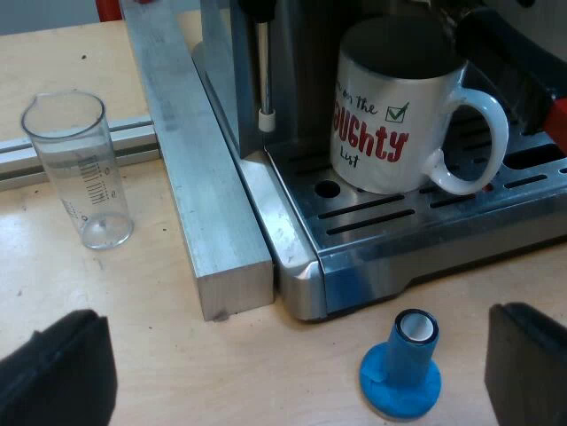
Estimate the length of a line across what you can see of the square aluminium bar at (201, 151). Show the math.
Actual span ≈ 5.0 cm
Edges: (164, 162), (226, 145)
Span in pixels = √((226 − 164)² + (162 − 145)²) = 64 px
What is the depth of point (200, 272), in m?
0.345
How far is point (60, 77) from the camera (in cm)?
57.5
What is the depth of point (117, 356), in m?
0.361
